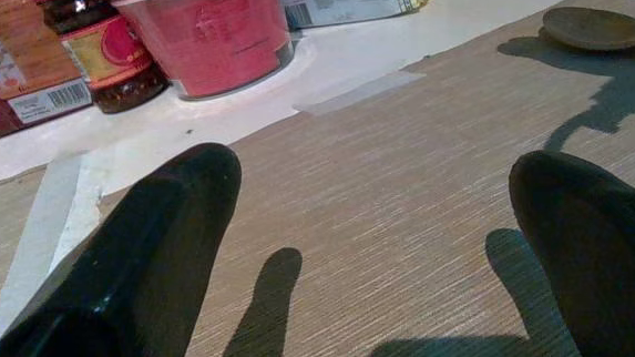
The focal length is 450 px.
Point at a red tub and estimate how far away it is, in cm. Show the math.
Pixel: (213, 29)
Endpoints: (151, 52), (281, 8)
Apparent size = sqrt((281 - 151)^2 + (52 - 8)^2) = 137 px
Physical size ≈ 10.2 cm
Distance = focal length * physical size / apparent size = 450 * 10.2 / 137 = 33.5 cm
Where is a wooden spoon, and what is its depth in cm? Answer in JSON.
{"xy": [587, 29], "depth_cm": 24.2}
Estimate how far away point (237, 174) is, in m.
0.103
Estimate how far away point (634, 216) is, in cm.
6.7
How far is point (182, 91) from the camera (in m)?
0.347
